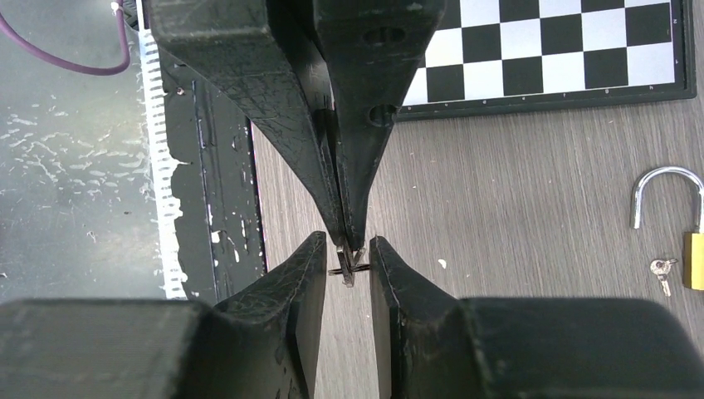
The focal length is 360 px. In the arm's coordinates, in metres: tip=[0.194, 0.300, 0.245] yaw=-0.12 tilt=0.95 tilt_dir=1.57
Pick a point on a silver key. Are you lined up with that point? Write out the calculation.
Silver key: pixel (661, 266)
Spot straight below the gripper: (346, 241)
Error right in the image ≈ 0.254 m
Error up in the image ≈ -0.033 m
Image right, in the arm's axes = (cos(yaw), sin(yaw)) = (cos(-0.12), sin(-0.12)) = (0.993, -0.120)
Image up, in the arm's axes = (-sin(yaw), cos(yaw)) = (0.120, 0.993)
Move = error right · image right + error up · image up = 0.254 · (0.993, -0.120) + (-0.033) · (0.120, 0.993) = (0.248, -0.063) m
Target = tip + move = (0.194, 0.300) + (0.248, -0.063) = (0.442, 0.237) m
Length of the move = √(0.248² + (-0.063)²) = 0.256 m
Lined up (within 0.02 m)? 0.256 ≥ 0.02, so no
